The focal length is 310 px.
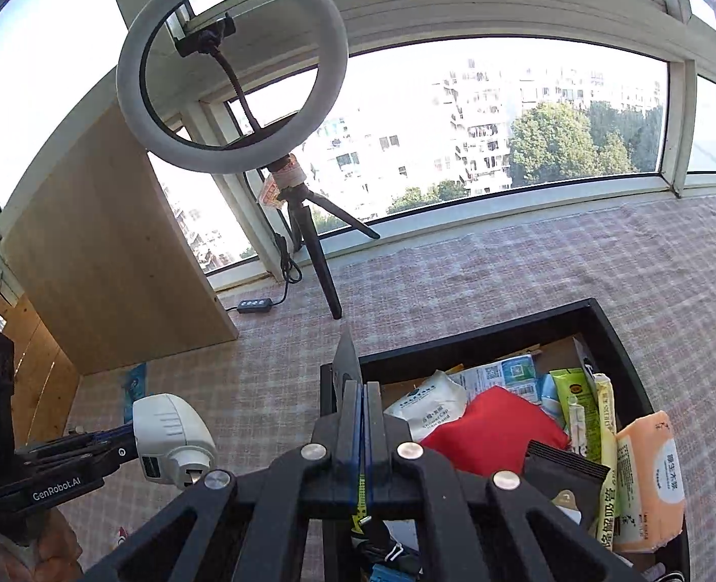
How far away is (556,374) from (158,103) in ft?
1.798

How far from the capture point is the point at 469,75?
1.177 ft

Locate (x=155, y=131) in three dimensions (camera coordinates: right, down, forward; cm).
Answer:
(-22.3, -17.9, 25.8)

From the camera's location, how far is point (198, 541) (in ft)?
0.138

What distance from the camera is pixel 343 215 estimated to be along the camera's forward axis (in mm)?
434

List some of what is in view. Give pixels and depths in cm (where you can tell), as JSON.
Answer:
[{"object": "orange tissue pack", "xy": [650, 483]}, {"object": "white packet", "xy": [432, 406], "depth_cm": 25.8}, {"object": "black tray", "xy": [462, 340], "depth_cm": 29.7}, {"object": "grey sachet", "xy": [348, 360]}, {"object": "red pouch", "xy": [492, 432], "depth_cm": 19.6}]

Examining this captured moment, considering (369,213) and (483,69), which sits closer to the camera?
(483,69)

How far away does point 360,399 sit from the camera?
10.7 cm

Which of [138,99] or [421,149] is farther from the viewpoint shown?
[421,149]

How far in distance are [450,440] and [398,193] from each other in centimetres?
40.7

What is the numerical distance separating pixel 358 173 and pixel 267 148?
0.668ft

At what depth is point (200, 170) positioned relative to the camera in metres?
0.303

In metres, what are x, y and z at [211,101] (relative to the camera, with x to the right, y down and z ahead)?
(-0.195, -0.254, 0.327)

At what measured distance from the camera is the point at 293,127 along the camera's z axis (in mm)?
289

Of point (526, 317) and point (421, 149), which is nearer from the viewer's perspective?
point (526, 317)

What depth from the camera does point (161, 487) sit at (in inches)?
12.02

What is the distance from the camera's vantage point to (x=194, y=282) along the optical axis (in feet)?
1.326

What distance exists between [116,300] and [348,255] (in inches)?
16.50
